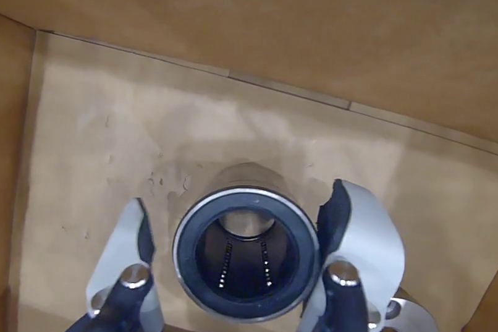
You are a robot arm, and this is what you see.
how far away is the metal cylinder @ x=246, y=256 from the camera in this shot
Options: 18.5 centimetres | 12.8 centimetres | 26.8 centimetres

12.8 centimetres

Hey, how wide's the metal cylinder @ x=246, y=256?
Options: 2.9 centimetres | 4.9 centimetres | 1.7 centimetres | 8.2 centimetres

4.9 centimetres

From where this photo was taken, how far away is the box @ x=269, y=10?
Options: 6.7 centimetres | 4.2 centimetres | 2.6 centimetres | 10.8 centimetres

6.7 centimetres

